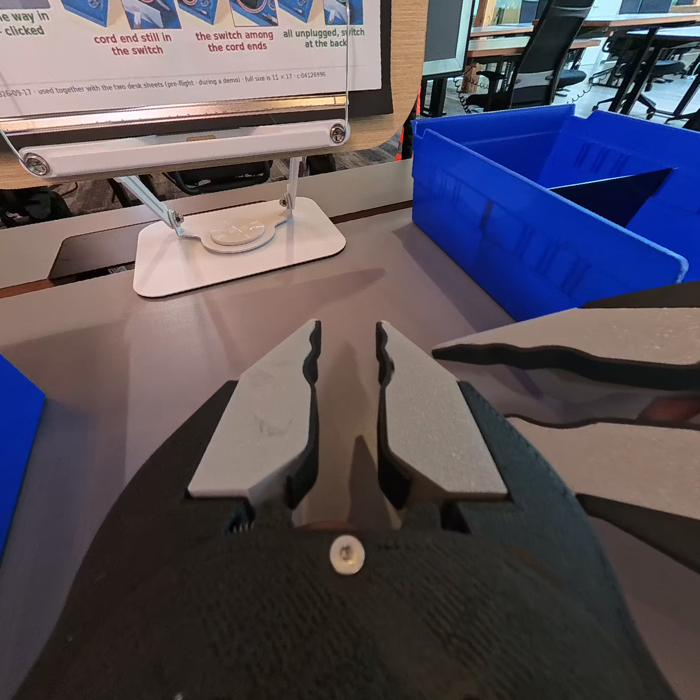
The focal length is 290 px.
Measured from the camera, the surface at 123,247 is 35.1 centimeters away.
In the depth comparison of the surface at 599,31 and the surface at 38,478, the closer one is the surface at 38,478.
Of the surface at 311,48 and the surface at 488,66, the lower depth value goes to the surface at 311,48.
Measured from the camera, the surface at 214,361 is 23.2 centimeters away.
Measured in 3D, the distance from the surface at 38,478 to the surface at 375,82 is 34.3 centimeters.
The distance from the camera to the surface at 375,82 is 21.6 centimeters.
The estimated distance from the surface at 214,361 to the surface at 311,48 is 22.7 centimeters.
